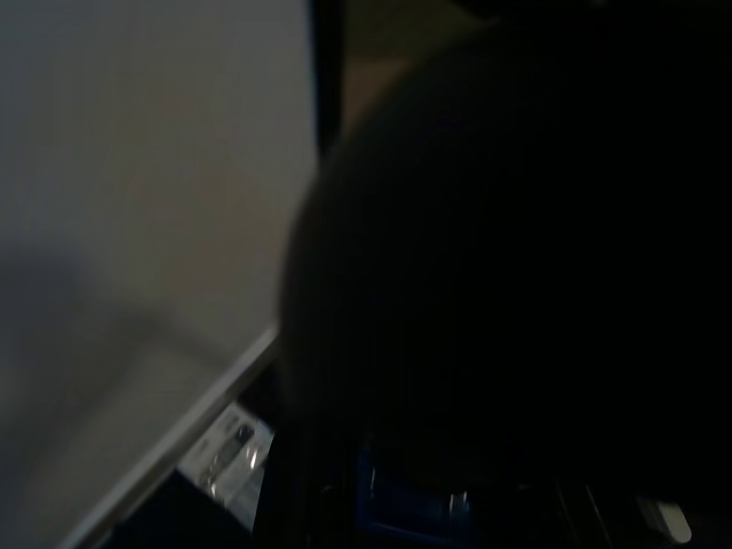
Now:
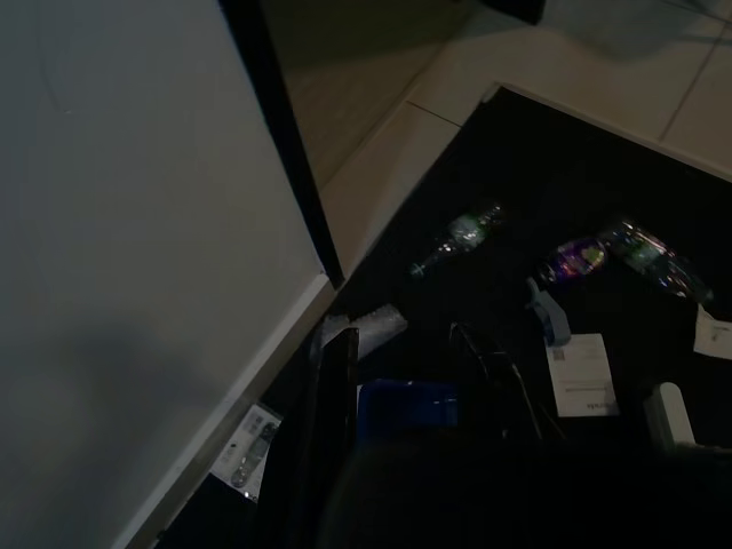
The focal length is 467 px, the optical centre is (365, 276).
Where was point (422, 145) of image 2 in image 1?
hidden
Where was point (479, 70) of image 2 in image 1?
hidden
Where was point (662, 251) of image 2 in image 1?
hidden
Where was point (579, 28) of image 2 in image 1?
hidden
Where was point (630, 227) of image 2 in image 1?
hidden
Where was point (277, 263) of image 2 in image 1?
hidden
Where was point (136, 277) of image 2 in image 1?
[163, 277]
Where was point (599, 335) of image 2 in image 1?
hidden
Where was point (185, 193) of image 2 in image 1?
[231, 197]
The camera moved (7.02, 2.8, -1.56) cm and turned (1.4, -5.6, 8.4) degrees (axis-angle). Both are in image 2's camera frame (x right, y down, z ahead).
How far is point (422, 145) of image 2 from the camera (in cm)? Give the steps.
Match in image 1: hidden, so can't triangulate
Depth by eye ≈ 89.0 cm
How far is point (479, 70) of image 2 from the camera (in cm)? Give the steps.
Match in image 1: hidden, so can't triangulate
Depth by eye ≈ 95.1 cm
